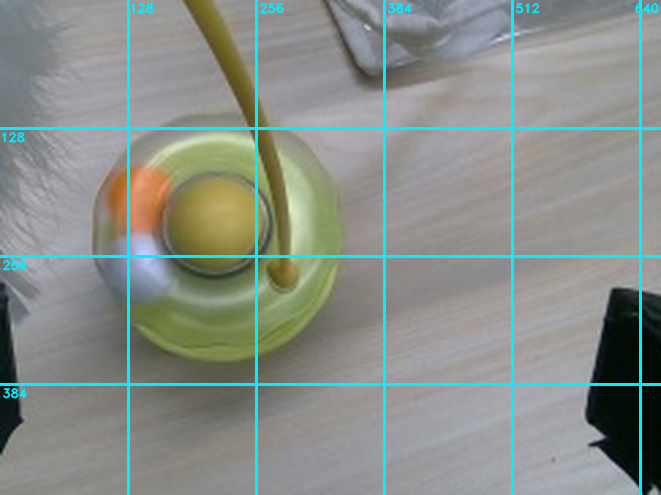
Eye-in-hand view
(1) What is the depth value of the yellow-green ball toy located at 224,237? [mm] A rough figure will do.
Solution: Around 190 mm.
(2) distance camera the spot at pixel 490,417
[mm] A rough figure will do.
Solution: Around 259 mm.
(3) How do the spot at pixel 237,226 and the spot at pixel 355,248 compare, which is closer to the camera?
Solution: The spot at pixel 237,226.
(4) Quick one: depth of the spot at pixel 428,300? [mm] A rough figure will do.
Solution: Around 268 mm.
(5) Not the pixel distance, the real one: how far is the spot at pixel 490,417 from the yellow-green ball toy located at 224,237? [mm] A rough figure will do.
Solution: Around 144 mm.
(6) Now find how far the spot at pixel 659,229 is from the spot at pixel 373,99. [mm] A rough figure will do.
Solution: Around 149 mm.
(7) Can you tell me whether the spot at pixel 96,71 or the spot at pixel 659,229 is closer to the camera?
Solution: The spot at pixel 96,71.
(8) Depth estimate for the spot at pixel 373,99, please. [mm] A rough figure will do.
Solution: Around 291 mm.
